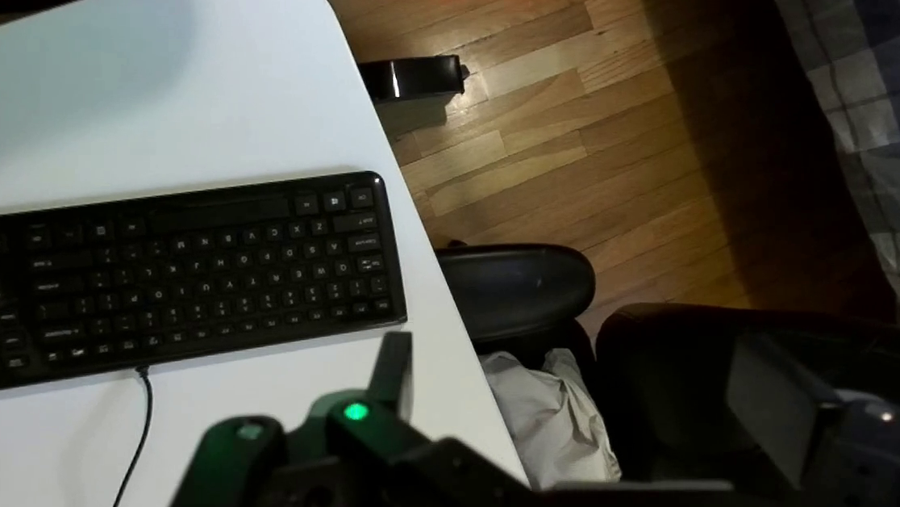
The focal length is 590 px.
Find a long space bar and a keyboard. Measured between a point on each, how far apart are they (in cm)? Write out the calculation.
Long space bar: pixel (243, 212), depth ≈ 50.2 cm
Keyboard: pixel (114, 285), depth ≈ 48.8 cm
Difference in the image plane ≈ 11.8 cm
Depth difference = 50.2 - 48.8 = 1.4 cm
Distance = sqrt(difference in the image plane^2 + depth difference^2) = sqrt(11.8^2 + 1.4^2) = 11.9 cm
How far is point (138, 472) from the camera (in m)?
0.511
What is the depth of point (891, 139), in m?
0.945
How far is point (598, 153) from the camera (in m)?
1.314
